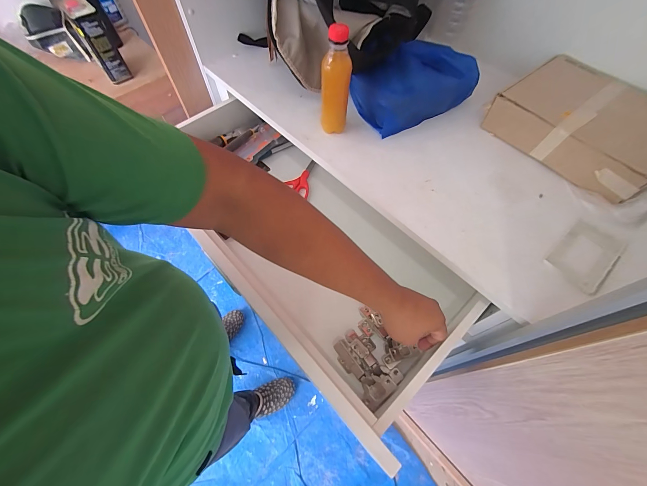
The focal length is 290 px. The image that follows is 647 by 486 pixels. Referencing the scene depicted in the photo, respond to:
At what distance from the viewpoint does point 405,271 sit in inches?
23.64

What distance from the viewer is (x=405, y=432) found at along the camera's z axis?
1.109 m

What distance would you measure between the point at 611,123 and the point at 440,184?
0.926 ft

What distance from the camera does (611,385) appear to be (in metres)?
0.275

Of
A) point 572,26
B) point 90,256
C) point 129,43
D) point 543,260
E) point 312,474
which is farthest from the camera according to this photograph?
point 129,43

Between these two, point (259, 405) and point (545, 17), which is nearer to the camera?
point (545, 17)

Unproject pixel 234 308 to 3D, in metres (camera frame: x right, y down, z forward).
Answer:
(-0.413, 0.306, 1.345)

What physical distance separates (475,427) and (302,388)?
0.733 metres

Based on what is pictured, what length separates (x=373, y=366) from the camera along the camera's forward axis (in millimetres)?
468

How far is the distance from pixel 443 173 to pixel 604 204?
0.820 feet

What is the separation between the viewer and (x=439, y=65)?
0.542m

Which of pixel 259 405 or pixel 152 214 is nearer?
pixel 152 214

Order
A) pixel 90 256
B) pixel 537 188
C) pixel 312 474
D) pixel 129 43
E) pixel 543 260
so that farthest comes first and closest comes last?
pixel 129 43, pixel 312 474, pixel 537 188, pixel 543 260, pixel 90 256

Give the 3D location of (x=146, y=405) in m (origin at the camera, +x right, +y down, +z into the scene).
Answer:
(-0.136, 0.125, 0.222)

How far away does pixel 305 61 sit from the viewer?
53.4cm

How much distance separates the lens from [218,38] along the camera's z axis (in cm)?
67.1

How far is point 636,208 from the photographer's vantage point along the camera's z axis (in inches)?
17.04

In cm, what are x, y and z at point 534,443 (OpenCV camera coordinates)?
(33.6, 31.8, 45.8)

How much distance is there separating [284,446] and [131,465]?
3.566 ft

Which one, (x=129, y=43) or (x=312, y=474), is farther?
(x=129, y=43)

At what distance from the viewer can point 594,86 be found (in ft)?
1.702

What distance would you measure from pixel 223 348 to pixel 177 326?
0.286 ft

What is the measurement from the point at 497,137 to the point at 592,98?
0.151m
